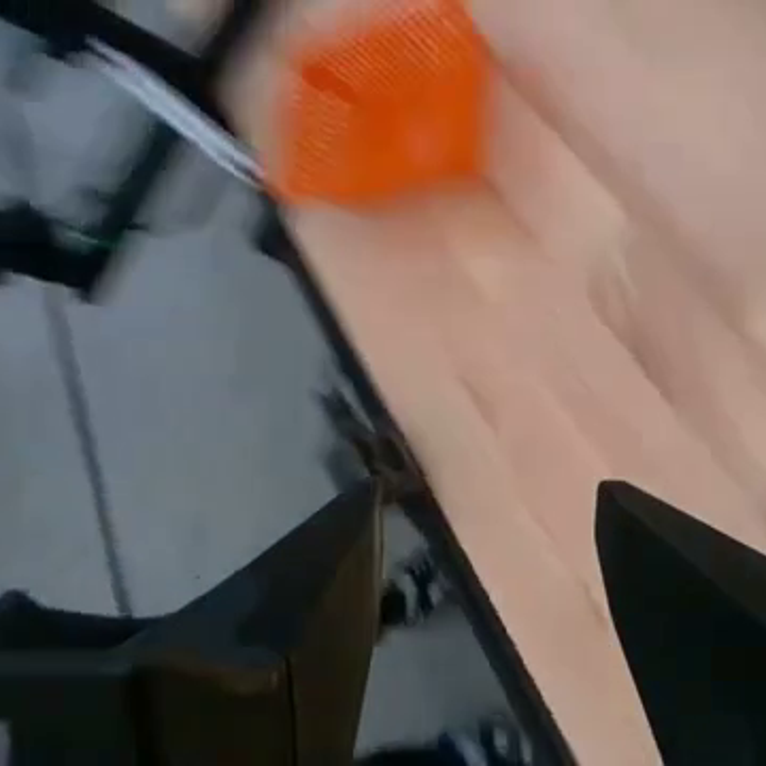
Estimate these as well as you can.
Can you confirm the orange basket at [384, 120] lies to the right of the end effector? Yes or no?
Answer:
no
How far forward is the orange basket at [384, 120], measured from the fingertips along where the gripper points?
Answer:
approx. 44.1 cm
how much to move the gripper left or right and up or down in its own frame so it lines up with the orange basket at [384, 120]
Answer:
4.8 cm to the left; 6.3 cm up
